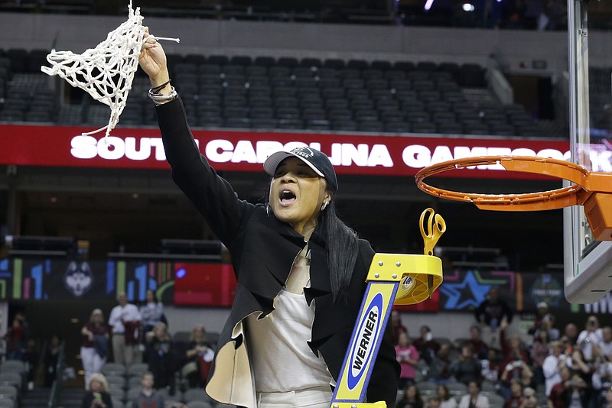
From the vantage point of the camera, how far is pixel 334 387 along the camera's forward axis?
3197mm

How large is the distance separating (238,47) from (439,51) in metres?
5.12

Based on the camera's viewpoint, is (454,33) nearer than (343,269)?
No

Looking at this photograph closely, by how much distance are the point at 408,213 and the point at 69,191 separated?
7392 millimetres

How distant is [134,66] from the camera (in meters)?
3.30

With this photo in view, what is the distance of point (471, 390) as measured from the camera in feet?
44.3

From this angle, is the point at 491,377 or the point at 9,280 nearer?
the point at 491,377

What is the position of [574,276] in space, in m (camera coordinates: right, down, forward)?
(1.64, 0.45, 6.32)

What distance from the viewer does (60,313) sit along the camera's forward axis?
66.2 ft

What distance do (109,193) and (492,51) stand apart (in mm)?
10247

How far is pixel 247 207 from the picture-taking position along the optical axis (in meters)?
3.52

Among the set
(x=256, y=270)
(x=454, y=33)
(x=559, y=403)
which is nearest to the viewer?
(x=256, y=270)

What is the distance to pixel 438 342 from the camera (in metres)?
16.9

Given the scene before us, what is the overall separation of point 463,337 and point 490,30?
10.5 metres

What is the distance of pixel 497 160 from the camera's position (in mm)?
4512

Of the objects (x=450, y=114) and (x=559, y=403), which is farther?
(x=450, y=114)

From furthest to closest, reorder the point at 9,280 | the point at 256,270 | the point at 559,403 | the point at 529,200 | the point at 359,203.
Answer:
the point at 359,203, the point at 9,280, the point at 559,403, the point at 529,200, the point at 256,270

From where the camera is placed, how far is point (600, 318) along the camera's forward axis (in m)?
19.7

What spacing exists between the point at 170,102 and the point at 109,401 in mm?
10423

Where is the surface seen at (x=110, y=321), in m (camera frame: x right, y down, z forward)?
(-3.00, 1.80, 15.87)

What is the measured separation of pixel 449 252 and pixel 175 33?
10109 millimetres

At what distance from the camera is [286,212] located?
3400 mm

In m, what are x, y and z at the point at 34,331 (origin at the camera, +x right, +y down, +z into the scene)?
(-5.21, 2.45, 19.80)
